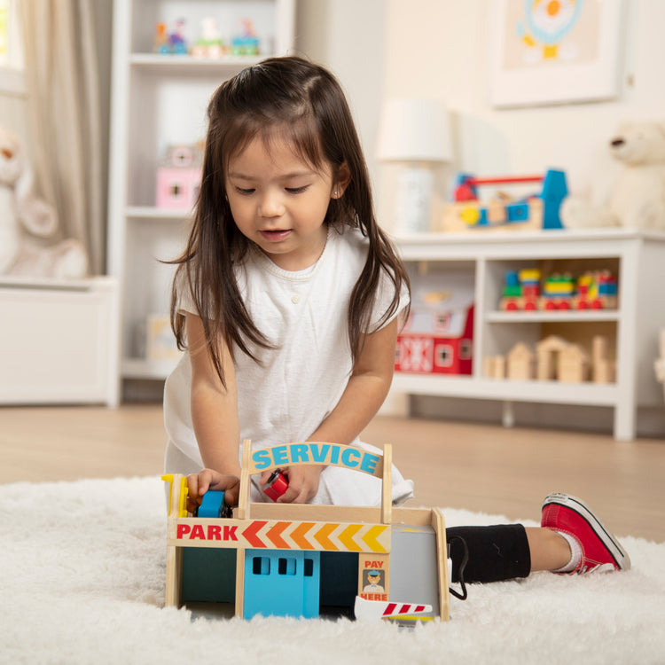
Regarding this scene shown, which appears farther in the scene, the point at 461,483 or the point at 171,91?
the point at 171,91

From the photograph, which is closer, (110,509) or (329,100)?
(329,100)

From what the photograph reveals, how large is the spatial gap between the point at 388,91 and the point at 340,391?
2441 mm

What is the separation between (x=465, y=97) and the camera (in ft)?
10.3

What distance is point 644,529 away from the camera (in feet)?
4.01

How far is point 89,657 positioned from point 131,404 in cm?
266

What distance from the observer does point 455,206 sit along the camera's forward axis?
9.67 ft

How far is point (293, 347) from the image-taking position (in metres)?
1.01

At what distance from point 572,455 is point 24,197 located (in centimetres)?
201

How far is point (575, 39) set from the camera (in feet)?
9.46

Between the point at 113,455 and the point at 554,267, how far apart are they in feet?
5.27

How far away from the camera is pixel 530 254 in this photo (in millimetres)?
2646

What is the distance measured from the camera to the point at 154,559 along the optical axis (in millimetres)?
957

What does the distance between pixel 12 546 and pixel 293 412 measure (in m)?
0.34

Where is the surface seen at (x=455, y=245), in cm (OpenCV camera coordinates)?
(38, -27, 280)

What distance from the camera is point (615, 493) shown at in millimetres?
1518

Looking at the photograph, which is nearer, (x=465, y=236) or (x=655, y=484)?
(x=655, y=484)

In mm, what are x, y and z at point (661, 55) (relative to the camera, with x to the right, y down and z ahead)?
(994, -839, 2740)

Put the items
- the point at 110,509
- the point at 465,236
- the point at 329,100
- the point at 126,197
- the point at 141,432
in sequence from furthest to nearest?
1. the point at 126,197
2. the point at 465,236
3. the point at 141,432
4. the point at 110,509
5. the point at 329,100

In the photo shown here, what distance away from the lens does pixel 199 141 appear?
328 cm

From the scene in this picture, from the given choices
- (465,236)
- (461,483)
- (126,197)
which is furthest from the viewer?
(126,197)

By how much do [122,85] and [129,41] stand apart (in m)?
0.16

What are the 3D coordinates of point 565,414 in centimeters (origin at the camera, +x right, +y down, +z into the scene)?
(75, 26, 292)
